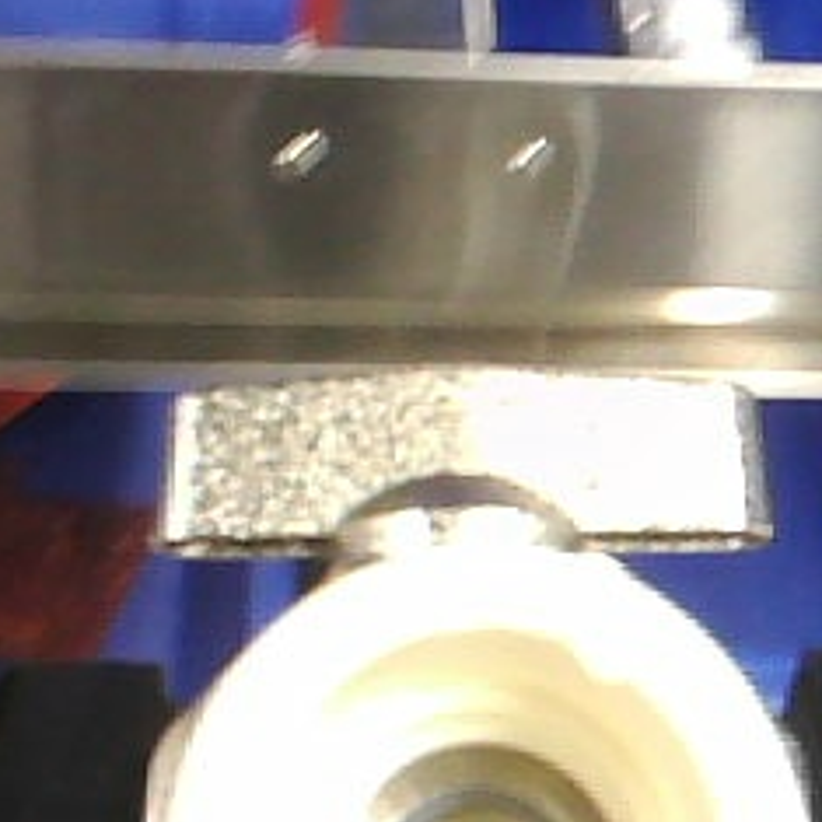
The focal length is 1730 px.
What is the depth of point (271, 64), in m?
0.39
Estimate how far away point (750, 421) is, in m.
0.12
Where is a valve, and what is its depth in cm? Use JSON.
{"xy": [288, 816], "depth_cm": 9.7}
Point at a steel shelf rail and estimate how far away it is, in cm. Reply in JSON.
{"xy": [491, 194], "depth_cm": 41.4}
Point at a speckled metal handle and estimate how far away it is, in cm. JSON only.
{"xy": [459, 466], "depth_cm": 10.4}
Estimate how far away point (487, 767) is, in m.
0.10
